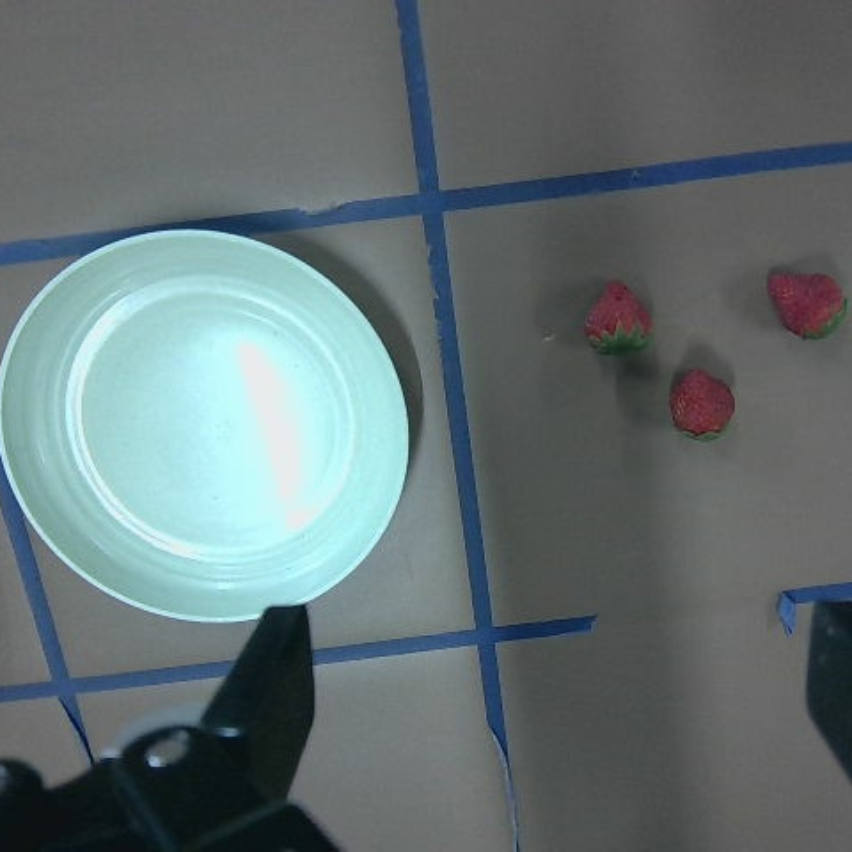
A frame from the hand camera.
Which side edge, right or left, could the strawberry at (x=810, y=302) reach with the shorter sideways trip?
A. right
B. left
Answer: A
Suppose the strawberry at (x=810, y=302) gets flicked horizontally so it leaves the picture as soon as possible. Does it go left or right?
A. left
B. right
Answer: B
